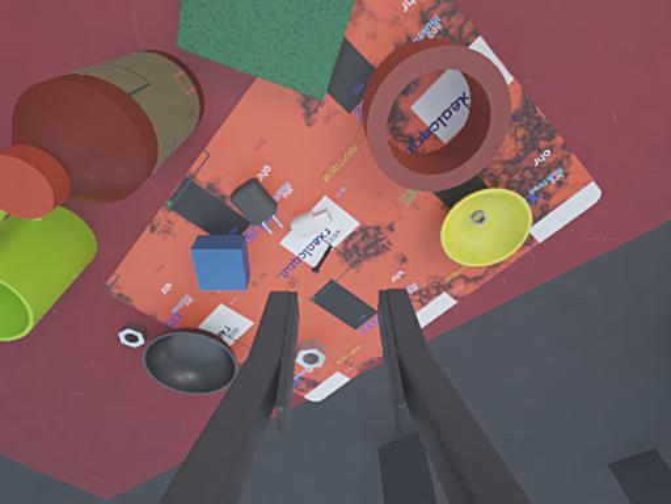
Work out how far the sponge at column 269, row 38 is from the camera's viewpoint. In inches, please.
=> about 10.6in
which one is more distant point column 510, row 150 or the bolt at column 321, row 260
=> the bolt at column 321, row 260
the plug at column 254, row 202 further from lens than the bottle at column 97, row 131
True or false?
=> true
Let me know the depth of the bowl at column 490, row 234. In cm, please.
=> about 38.7cm
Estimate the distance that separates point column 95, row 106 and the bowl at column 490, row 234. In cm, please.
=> about 34.1cm
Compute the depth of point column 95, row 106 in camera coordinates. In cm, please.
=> about 19.3cm
